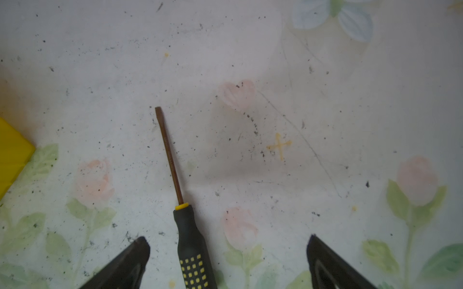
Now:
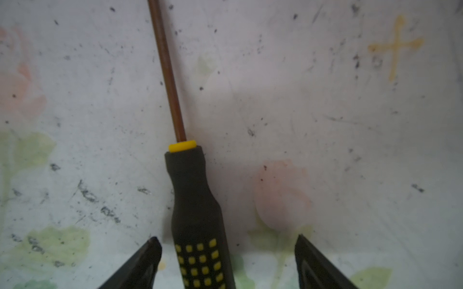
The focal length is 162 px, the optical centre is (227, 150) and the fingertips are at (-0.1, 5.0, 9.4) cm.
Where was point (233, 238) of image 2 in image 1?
[215, 259]
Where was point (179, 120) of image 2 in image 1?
[179, 191]
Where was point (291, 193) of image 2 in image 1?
[244, 225]
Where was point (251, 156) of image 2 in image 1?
[219, 206]
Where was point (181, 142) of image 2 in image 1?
[181, 204]
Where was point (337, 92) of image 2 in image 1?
[257, 169]
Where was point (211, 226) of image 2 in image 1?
[197, 246]
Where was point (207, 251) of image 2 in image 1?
[196, 261]
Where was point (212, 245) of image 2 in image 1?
[198, 257]
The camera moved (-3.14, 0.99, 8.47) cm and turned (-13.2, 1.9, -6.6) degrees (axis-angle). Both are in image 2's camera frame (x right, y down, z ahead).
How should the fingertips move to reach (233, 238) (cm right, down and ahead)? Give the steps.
Match in image 1: (215, 259)
Lens distortion: small
With the camera's turn undone = (215, 259) rotated by (13.2, -1.9, 6.6) degrees = (202, 210)
Shift in x = 202 - 233 = -31 px
Pixels from centre = 202 - 227 = -25 px
Depth = (focal length · move right - pixels from centre · move ahead) / shift = (162 · (-3.14) - (-25) · 8.47) / (-31) = (-508.68 - (-211.75)) / (-31) = -296.93 / (-31) = 9.6 cm
Right of the camera ≈ 0.4 cm
Down from the camera ≈ 4.8 cm
From the fingertips = (right, down, depth) - fingertips = (0.4, 4.8, 9.6) - (-0.1, 5.0, 9.4) = (0.5, -0.2, 0.2) cm
Would closing now pinch that exact spot? yes
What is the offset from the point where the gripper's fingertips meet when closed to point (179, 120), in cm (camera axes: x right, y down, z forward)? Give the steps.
Match in image 1: (179, 191)
Lens distortion: small, but non-square pixels can throw off triangulation
Estimated depth ≈ 8.1 cm
Right of the camera = (x - centre x) · depth / focal length = (179 - 227) · 8.1 / 162 = -2.4 cm
Down from the camera = (y - centre y) · depth / focal length = (120 - 150) · 8.1 / 162 = -1.5 cm
From the fingertips = (right, down, depth) - fingertips = (-2.4, -1.5, 8.1) - (-0.1, 5.0, 9.4) = (-2.3, -6.5, -1.3) cm
Would closing now pinch that exact spot? no
